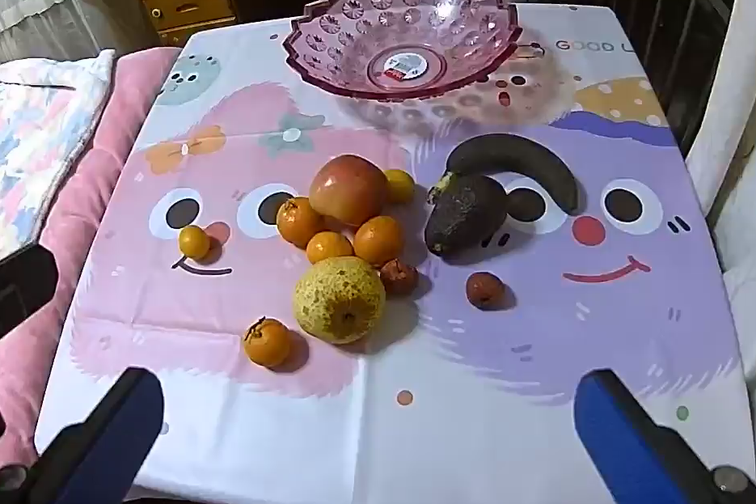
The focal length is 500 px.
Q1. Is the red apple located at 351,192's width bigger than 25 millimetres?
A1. yes

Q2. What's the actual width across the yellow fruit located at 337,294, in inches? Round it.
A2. I'd put it at 3 inches.

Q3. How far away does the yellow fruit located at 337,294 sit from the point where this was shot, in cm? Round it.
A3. The yellow fruit located at 337,294 sits about 36 centimetres away.

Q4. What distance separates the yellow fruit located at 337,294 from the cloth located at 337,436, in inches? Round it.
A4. Straight line: 4 inches.

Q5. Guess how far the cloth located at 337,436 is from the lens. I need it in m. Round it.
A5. Roughly 0.36 metres from the viewpoint.

